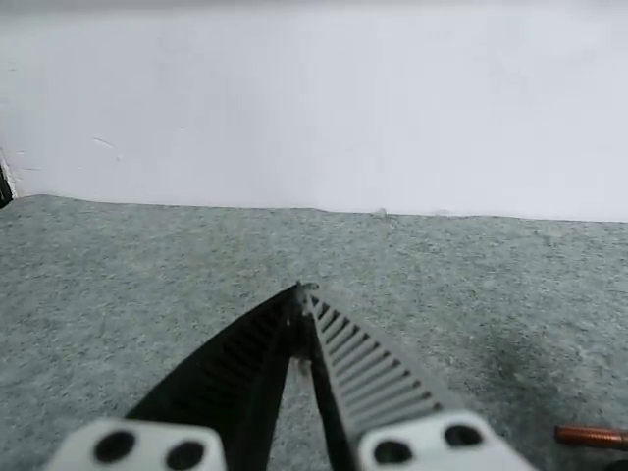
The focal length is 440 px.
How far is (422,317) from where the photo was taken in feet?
1.035

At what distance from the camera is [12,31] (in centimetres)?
42.4

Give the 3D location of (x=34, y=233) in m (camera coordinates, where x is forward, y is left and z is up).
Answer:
(0.439, 0.275, 0.004)

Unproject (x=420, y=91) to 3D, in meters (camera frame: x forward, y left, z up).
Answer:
(0.401, -0.097, 0.131)

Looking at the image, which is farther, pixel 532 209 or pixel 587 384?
pixel 532 209

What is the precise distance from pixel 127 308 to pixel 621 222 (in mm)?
444

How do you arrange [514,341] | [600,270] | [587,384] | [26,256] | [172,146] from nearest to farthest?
[587,384]
[514,341]
[600,270]
[26,256]
[172,146]

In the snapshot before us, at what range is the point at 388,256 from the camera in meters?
0.383

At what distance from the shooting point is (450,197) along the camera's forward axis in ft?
1.464

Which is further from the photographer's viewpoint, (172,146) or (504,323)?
(172,146)

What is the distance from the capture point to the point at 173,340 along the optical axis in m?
0.304

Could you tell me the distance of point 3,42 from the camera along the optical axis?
0.431 m

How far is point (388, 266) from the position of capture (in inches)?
14.58

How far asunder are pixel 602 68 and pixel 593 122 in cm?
4.6

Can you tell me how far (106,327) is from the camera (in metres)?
0.318

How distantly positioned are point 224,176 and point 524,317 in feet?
1.032

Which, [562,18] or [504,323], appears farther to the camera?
[562,18]

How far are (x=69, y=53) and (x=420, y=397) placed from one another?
0.474 m

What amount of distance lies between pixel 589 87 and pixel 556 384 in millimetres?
261

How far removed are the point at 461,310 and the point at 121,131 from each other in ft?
1.229

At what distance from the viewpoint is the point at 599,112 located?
0.387m

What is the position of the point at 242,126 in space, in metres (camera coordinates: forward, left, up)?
(0.440, 0.070, 0.110)

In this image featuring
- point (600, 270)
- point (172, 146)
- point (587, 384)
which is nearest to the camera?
point (587, 384)
